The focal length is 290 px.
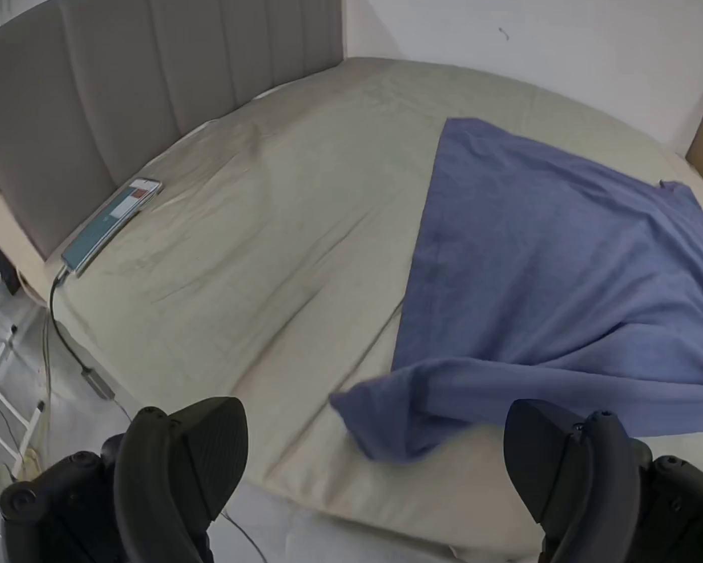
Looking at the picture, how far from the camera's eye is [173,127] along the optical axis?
40.1cm

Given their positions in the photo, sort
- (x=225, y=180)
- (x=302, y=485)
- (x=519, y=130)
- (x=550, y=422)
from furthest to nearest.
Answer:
(x=519, y=130) → (x=225, y=180) → (x=302, y=485) → (x=550, y=422)

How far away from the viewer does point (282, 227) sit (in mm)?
253

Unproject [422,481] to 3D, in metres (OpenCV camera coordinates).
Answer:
(0.036, 0.109, 0.129)

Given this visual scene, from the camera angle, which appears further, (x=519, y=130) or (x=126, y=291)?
(x=519, y=130)

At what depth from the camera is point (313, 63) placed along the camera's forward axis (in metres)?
0.704

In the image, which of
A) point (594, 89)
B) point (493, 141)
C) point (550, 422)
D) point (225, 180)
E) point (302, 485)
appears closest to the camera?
point (550, 422)

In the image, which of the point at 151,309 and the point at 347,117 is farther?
the point at 347,117

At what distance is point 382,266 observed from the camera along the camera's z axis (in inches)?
8.64

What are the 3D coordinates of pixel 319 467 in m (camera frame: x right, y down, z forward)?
(-0.019, 0.101, 0.135)

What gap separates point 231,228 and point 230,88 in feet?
1.457

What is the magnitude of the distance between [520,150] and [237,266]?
0.405 m

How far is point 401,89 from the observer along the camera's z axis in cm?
52.8

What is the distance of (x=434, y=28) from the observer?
28.22 inches

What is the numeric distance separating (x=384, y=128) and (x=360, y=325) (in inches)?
12.75

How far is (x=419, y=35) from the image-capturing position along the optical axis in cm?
75.5

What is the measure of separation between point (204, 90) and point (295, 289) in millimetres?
492

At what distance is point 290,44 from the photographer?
57.4 cm

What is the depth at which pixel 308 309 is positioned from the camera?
0.198m

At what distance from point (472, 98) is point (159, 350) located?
2.256 ft

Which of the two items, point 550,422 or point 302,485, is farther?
point 302,485

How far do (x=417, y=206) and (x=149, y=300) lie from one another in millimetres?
259

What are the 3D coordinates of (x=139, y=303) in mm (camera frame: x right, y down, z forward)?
(-184, 20, 205)
